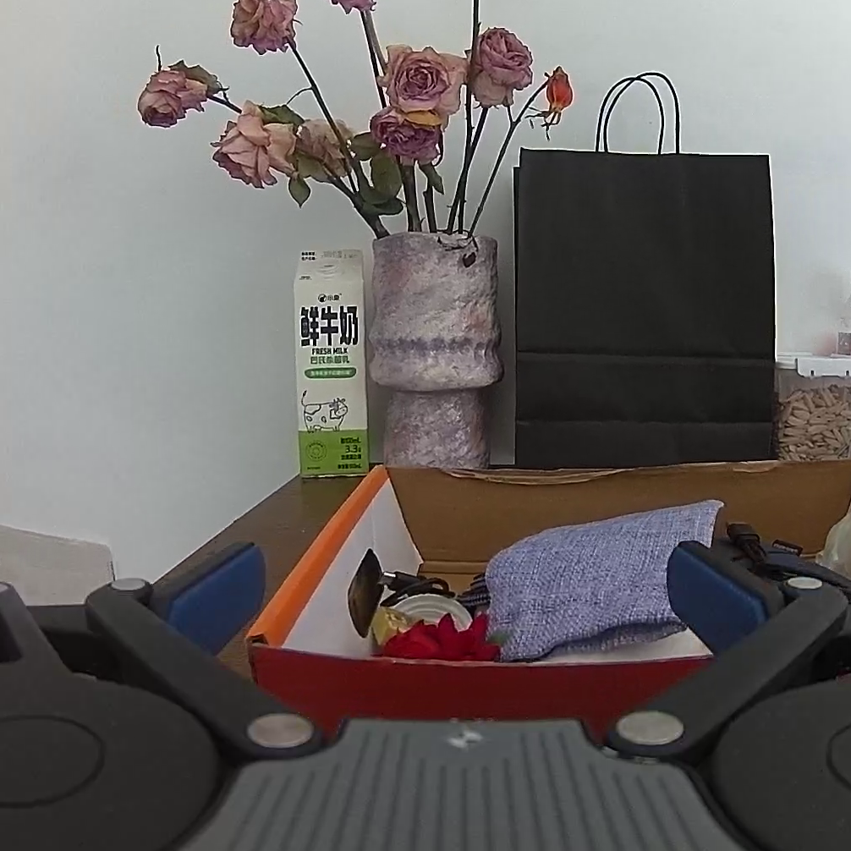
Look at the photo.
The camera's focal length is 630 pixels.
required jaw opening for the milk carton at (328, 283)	69 mm
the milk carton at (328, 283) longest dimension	230 mm
